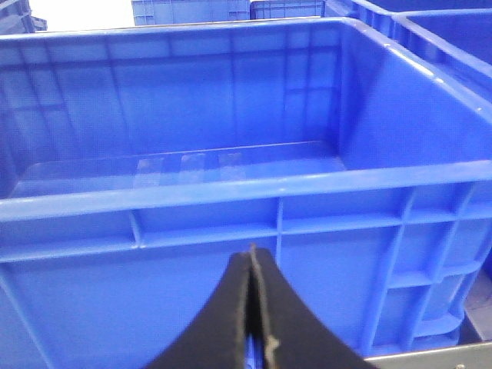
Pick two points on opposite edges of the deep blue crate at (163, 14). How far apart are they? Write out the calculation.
Physical size ~ 42.1 cm
Edge pixels: (134, 12), (248, 12)
Size in pixels = 248 - 134 = 114 px
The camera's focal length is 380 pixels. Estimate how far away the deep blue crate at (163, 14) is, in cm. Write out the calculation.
Distance = focal length * physical size / size in pixels = 380 * 42.1 / 114 = 140.3 cm
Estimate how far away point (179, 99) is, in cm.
46.6
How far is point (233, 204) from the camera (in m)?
0.18
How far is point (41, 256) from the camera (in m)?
0.18
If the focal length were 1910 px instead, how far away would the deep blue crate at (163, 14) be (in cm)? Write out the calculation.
Distance = focal length * physical size / size in pixels = 1910 * 42.1 / 114 = 705.4 cm
